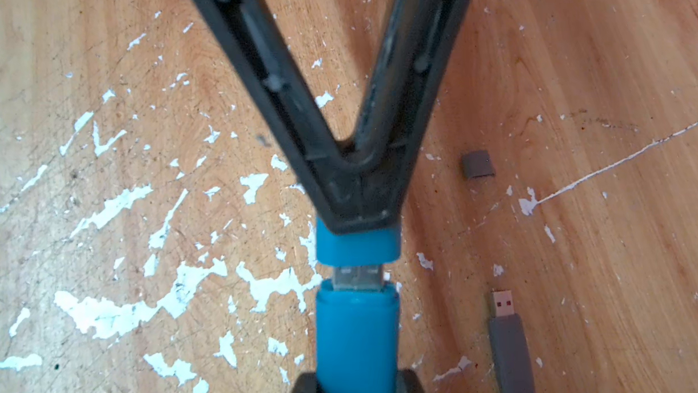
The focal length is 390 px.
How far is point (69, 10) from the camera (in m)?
0.204
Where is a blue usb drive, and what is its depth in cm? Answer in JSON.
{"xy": [355, 361], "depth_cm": 9.0}
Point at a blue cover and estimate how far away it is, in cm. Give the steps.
Pixel: (357, 246)
Endpoints: (315, 241), (400, 251)
Size in the image = sqrt((400 - 315)^2 + (251 - 241)^2) = 86 px
Actual size ≈ 2.0 cm
Depth = focal length * actual size / size in the image = 390 * 2.0 / 86 = 9.1 cm
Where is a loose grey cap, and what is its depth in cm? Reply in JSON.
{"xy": [478, 165], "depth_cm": 23.7}
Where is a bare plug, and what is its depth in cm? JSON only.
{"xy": [509, 356], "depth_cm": 20.8}
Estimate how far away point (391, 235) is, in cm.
9.2
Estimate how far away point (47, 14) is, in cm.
20.1
